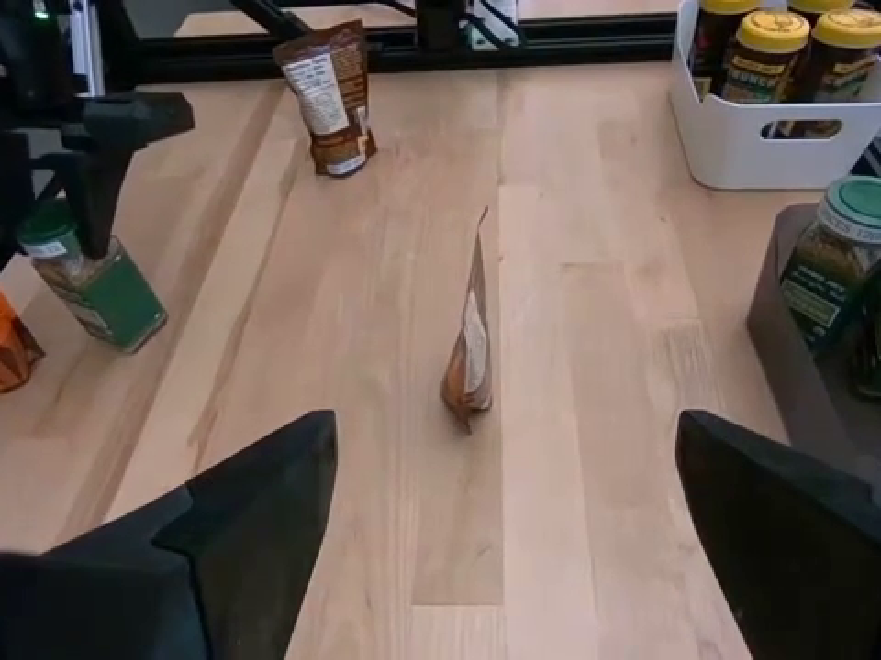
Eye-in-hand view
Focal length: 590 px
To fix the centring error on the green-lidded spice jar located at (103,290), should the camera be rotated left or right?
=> Left
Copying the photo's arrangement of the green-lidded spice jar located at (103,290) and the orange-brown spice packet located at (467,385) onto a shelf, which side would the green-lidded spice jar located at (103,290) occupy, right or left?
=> Left
